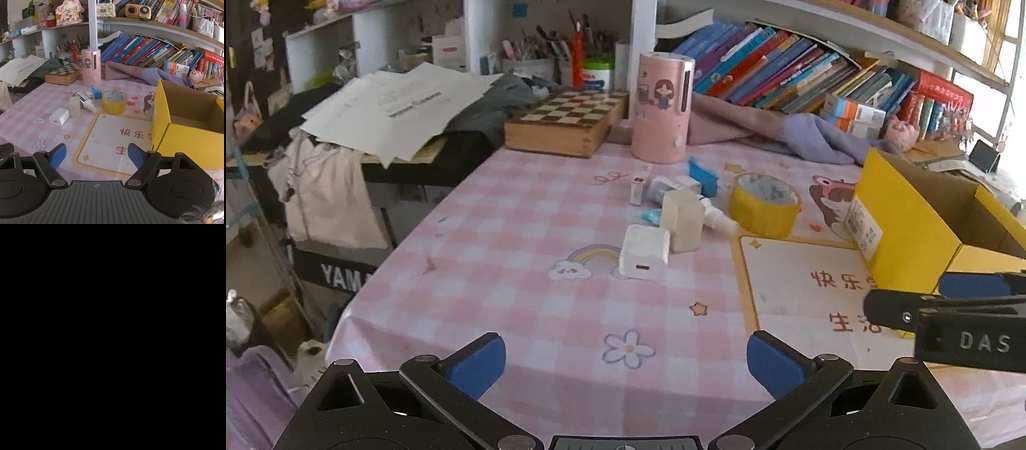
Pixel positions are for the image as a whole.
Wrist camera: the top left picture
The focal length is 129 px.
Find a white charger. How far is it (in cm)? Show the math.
Pixel: (59, 118)
Edge pixels: (52, 124), (66, 109)
Size in pixels = sqrt((66 - 52)^2 + (124 - 109)^2) = 21 px
Real size ≈ 6.2 cm
Depth = focal length * real size / size in pixels = 129 * 6.2 / 21 = 38.1 cm
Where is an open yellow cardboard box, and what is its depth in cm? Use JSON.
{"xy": [193, 136], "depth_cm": 18.1}
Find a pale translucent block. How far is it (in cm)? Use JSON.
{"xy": [75, 107], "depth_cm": 37.4}
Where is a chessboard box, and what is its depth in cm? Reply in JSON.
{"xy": [61, 74], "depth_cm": 58.4}
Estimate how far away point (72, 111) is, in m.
0.38
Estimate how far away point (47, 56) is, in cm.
87.2
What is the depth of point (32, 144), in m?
0.30
